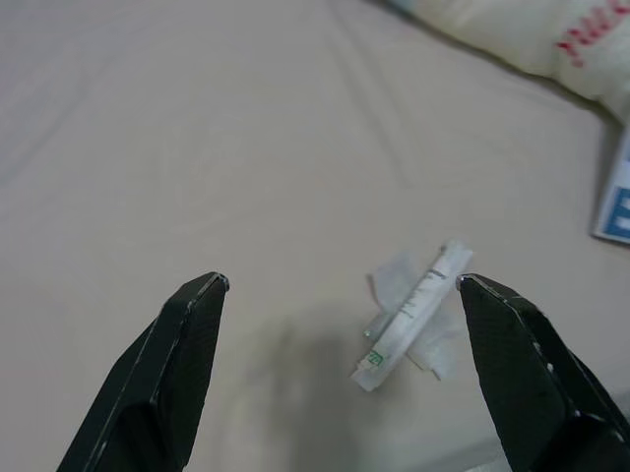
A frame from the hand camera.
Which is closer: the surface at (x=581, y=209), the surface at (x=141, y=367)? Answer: Should be the surface at (x=141, y=367).
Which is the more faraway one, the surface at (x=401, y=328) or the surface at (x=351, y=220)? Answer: The surface at (x=351, y=220) is farther.
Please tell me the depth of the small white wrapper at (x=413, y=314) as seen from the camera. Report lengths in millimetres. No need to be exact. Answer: 332 millimeters, roughly.
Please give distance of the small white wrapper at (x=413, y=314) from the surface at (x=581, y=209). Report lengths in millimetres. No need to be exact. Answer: Around 177 millimeters.
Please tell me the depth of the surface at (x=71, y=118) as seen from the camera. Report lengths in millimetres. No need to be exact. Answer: Roughly 526 millimeters from the viewpoint.
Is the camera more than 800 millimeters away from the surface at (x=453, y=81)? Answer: no
